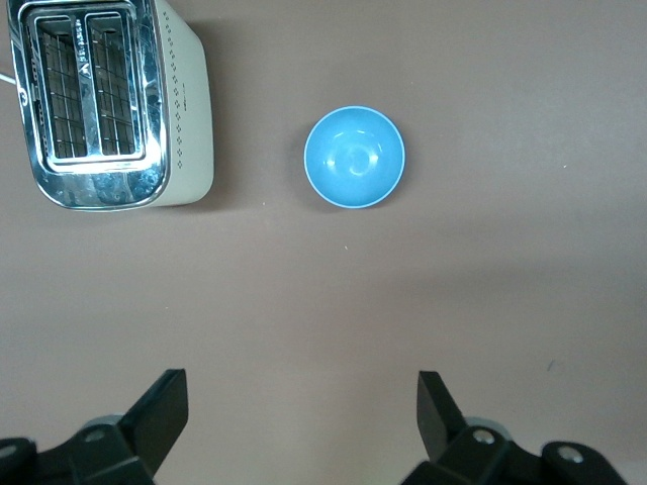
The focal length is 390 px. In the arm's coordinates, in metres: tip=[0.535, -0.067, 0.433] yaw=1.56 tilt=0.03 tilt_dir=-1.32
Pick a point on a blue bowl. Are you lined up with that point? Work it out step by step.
Blue bowl: at (354, 154)
Where the gripper would land: (329, 260)
Gap right in the picture ≈ 0.039 m
Gap up in the picture ≈ 0.154 m
Picture right, in the arm's axes = (cos(yaw), sin(yaw)) = (cos(1.56), sin(1.56)) = (0.011, 1.000)
Picture up, in the arm's axes = (-sin(yaw), cos(yaw)) = (-1.000, 0.011)
Move = gap right × picture right + gap up × picture up = 0.039 × (0.011, 1.000) + 0.154 × (-1.000, 0.011) = (-0.154, 0.041) m
New position = tip + move = (0.535, -0.067) + (-0.154, 0.041) = (0.381, -0.026) m
Length of the move = √((-0.154)² + 0.041²) = 0.159 m
Lined up (within 0.02 m)? 0.159 ≥ 0.02, so no
